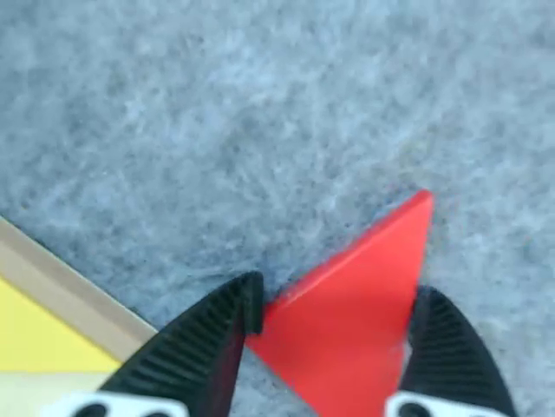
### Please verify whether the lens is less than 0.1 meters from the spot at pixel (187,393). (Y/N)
Y

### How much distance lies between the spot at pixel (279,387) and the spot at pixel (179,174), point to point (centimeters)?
9.0 centimeters

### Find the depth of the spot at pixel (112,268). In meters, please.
0.149 meters

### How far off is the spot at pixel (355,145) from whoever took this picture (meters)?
0.115 meters

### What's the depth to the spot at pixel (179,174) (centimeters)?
13.0 centimeters

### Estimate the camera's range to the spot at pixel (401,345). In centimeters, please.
12.0 centimeters

